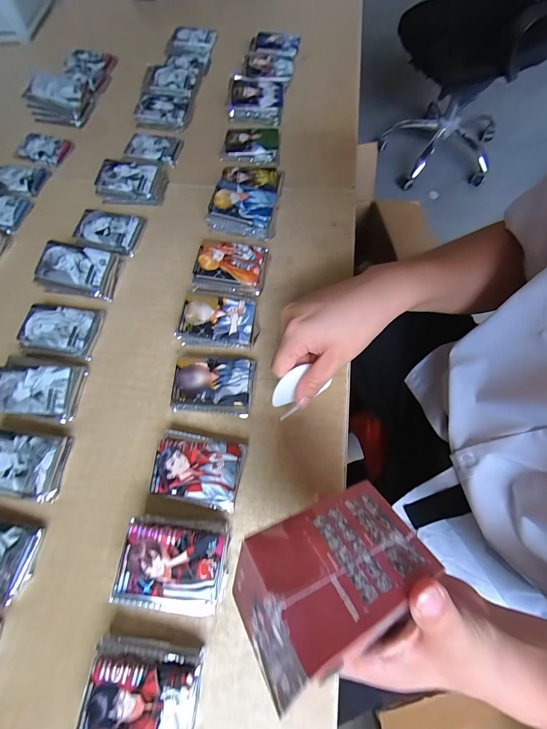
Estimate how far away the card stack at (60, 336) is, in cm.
38.7
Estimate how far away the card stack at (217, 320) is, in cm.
36.9
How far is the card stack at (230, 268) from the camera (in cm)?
40.0
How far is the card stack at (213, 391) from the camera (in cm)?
34.7
